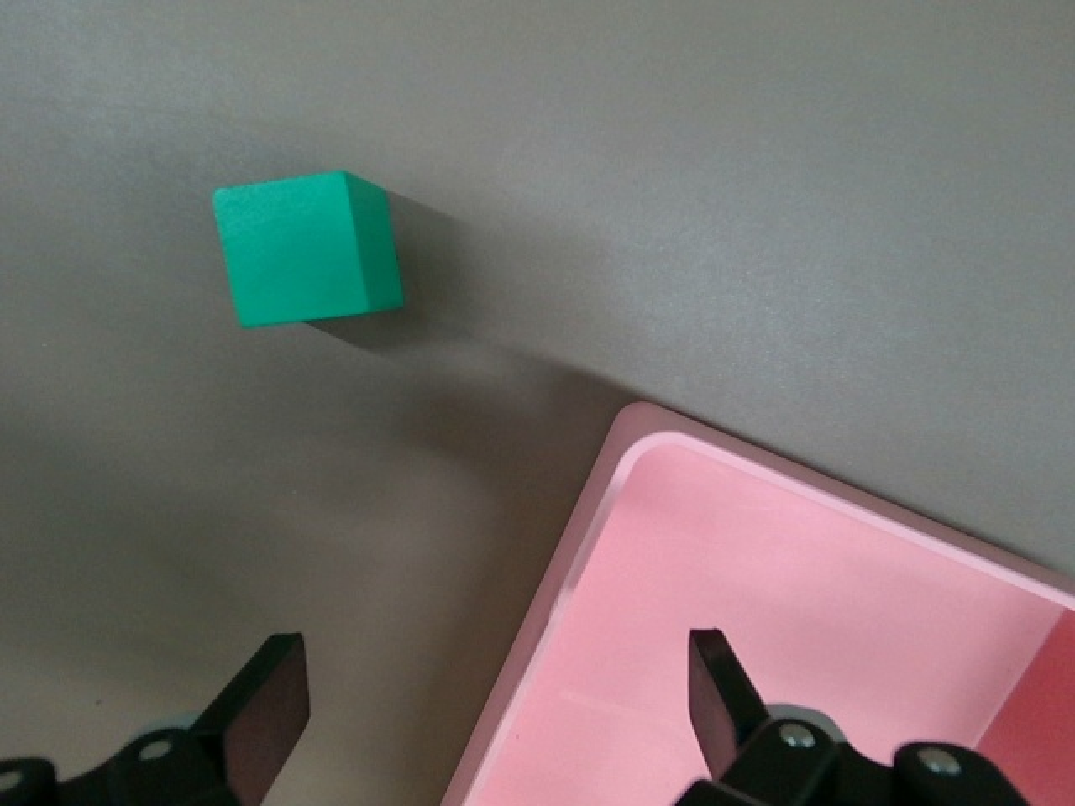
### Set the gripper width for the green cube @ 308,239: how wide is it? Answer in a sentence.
From the image, the width of the green cube @ 308,239 is estimated at 0.061 meters.

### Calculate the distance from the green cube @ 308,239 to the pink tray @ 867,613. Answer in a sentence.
The green cube @ 308,239 and the pink tray @ 867,613 sit about 0.278 meters from each other.

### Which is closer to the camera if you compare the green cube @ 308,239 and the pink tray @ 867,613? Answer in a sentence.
Out of the green cube @ 308,239 and the pink tray @ 867,613, closest to the camera is the green cube.

